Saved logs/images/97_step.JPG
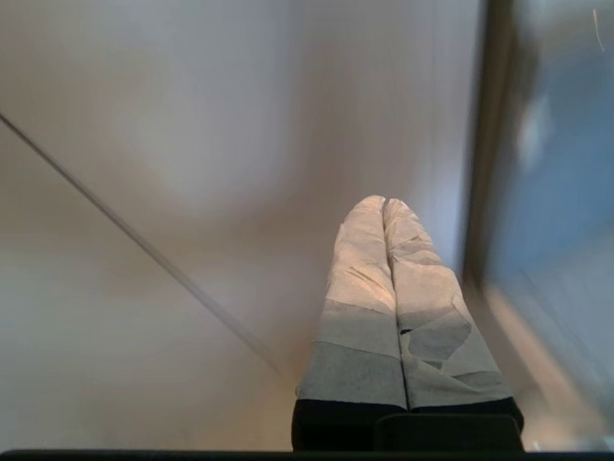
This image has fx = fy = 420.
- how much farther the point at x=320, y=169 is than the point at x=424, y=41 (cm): 9.5
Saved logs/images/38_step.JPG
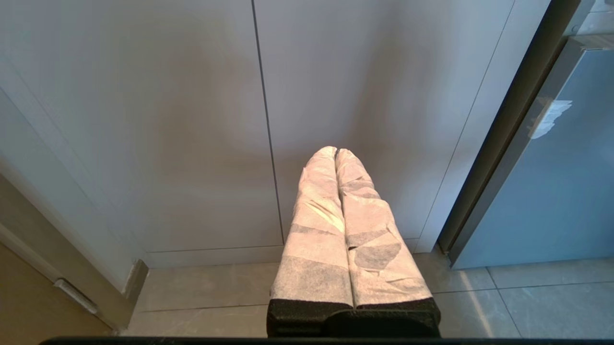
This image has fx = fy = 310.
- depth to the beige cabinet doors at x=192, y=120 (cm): 69.9
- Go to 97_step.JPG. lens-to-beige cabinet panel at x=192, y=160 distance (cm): 52.1
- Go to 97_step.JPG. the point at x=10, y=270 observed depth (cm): 53.4
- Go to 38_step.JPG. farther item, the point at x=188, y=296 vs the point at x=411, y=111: point at x=188, y=296
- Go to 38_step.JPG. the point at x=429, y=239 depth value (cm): 110.9
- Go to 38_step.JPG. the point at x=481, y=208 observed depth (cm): 89.6
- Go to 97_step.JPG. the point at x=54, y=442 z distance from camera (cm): 84.2
